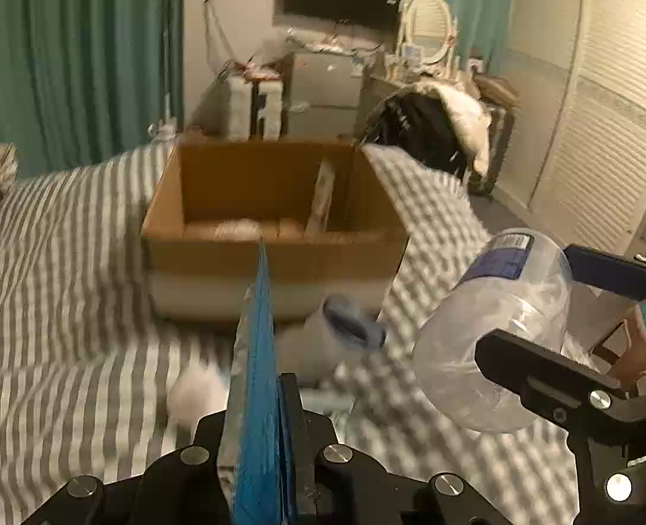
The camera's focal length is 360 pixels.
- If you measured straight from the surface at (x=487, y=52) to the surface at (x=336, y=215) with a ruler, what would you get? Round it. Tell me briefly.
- Close to 259 centimeters.
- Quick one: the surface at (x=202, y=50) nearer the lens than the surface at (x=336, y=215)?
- No
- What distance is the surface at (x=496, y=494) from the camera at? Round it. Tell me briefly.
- I'd say 18 centimeters.
